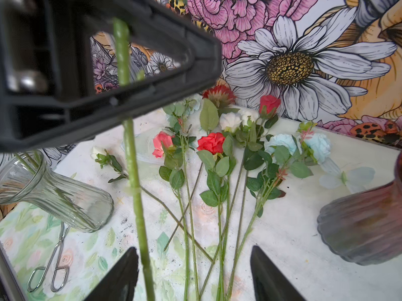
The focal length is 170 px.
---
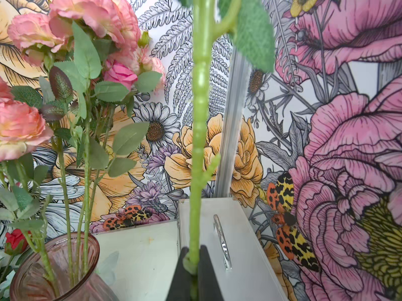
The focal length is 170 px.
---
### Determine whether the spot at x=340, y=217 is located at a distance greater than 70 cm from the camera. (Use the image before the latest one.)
no

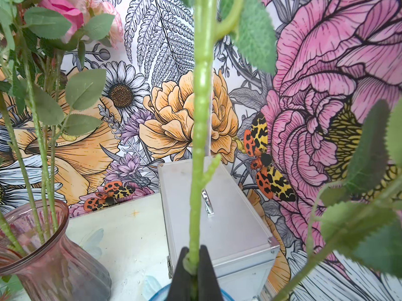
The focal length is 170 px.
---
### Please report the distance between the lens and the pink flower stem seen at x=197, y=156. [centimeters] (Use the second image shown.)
approximately 7.0 cm

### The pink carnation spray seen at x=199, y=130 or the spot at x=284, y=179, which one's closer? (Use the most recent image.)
the pink carnation spray seen at x=199, y=130

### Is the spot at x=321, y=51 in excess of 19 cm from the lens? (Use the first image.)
yes

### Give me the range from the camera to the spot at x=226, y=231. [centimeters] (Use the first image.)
approximately 37.0 cm

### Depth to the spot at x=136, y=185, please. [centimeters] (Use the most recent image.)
approximately 54.3 cm

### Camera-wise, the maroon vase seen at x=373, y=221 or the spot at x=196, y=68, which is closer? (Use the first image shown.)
the spot at x=196, y=68

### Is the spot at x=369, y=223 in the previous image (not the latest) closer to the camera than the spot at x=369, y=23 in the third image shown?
no

